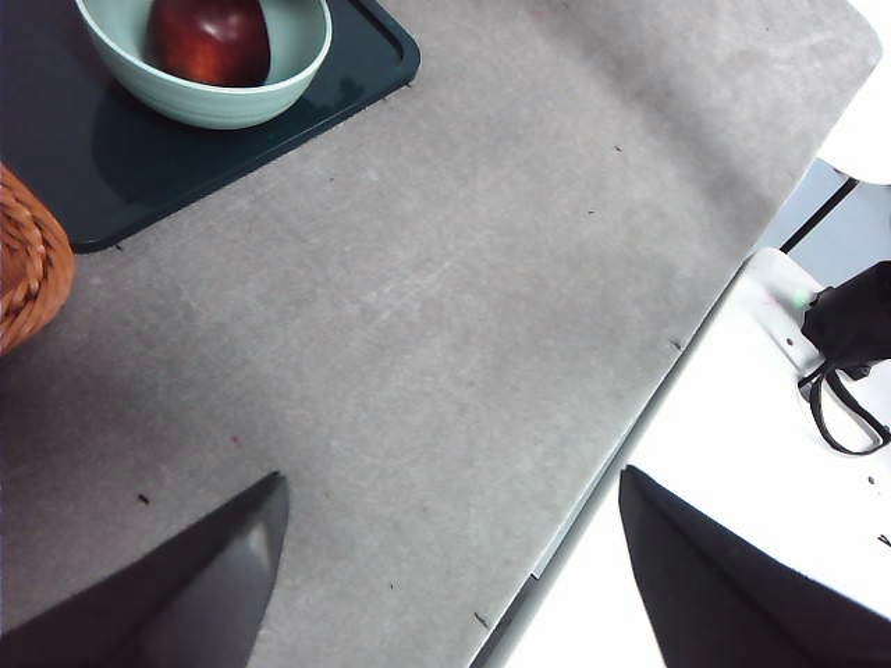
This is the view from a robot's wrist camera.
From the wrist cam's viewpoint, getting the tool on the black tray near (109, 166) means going up.
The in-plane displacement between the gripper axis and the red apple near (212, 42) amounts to 12.0 centimetres left and 9.6 centimetres up.
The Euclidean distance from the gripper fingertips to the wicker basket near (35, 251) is 19.7 centimetres.
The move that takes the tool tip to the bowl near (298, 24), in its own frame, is 8.9 centimetres left, 11.0 centimetres up and 29.0 centimetres forward.
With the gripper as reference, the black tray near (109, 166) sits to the left.
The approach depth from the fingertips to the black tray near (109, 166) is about 22.2 centimetres.
